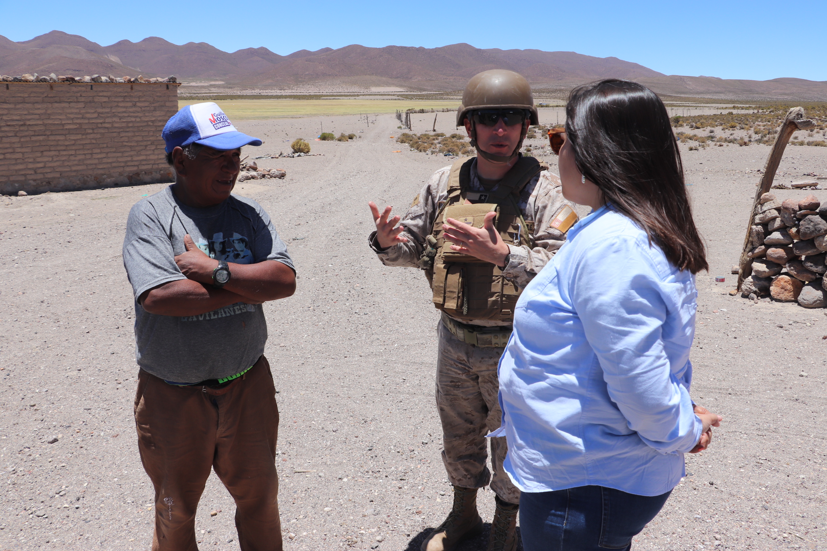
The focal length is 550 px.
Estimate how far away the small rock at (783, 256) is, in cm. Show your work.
Edges: (766, 256), (796, 256)
True span ~ 36.4 cm
Apparent span = 796 - 766 = 30 px
Depth = focal length * true span / apparent span = 550 * 36.4 / 30 = 667.3 cm
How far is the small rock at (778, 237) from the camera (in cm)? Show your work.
Edges: (764, 240), (793, 240)
True span ~ 34.3 cm
Apparent span = 793 - 764 = 29 px
Depth = focal length * true span / apparent span = 550 * 34.3 / 29 = 650.5 cm
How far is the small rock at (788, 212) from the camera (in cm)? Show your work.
Edges: (789, 198), (789, 227)
True span ~ 32.1 cm
Apparent span = 227 - 198 = 29 px
Depth = focal length * true span / apparent span = 550 * 32.1 / 29 = 608.8 cm
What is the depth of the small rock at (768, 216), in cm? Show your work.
Edges: (754, 222), (778, 211)
True span ~ 31.4 cm
Apparent span = sqrt((778 - 754)**2 + (222 - 211)**2) = 26 px
Depth = focal length * true span / apparent span = 550 * 31.4 / 26 = 664.2 cm
